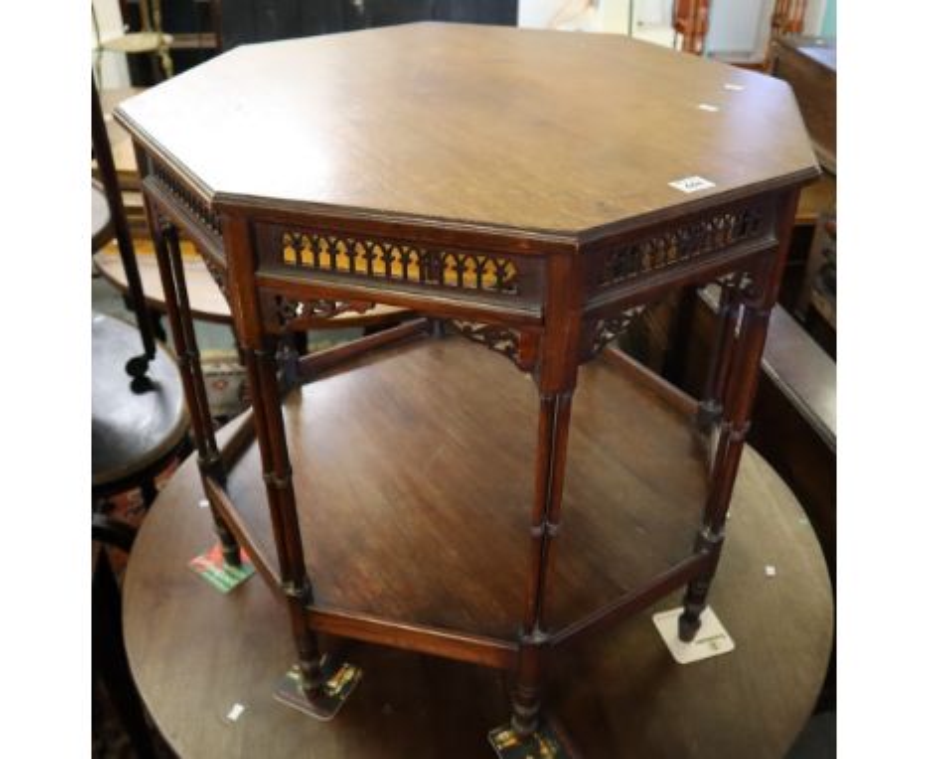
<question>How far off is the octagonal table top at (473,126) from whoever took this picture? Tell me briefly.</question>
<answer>Approximately 1.55 m.</answer>
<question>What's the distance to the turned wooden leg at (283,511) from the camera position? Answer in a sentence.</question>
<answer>The camera is 1.58 m from the turned wooden leg at (283,511).</answer>
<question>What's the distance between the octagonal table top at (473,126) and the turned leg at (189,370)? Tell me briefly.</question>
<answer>Around 0.55 m, point to point.</answer>
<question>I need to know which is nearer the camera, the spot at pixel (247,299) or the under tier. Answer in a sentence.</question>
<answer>It's the spot at pixel (247,299).</answer>
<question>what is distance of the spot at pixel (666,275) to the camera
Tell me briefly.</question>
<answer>About 1.41 m.</answer>
